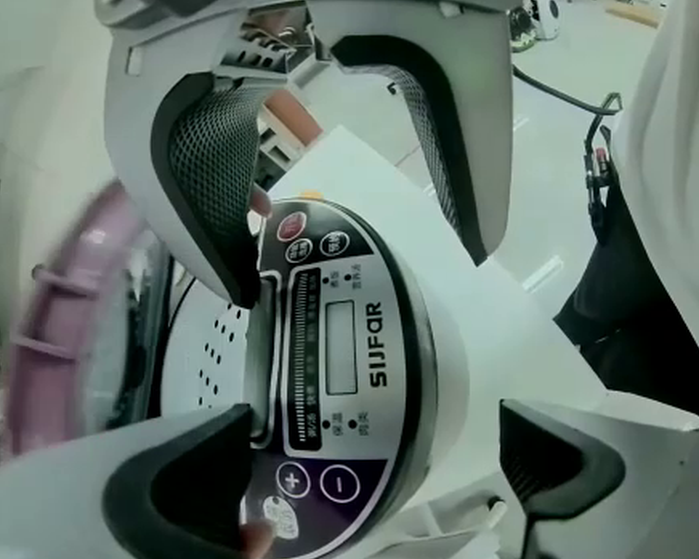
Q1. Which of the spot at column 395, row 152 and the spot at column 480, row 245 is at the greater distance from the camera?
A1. the spot at column 395, row 152

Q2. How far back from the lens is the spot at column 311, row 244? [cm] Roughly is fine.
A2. 13 cm

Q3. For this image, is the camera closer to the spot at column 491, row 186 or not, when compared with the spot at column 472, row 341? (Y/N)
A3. Y

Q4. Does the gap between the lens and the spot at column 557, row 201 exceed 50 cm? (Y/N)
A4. Y

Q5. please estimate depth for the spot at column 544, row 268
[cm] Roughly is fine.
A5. 100 cm

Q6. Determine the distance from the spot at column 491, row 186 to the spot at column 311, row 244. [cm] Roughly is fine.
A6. 9 cm

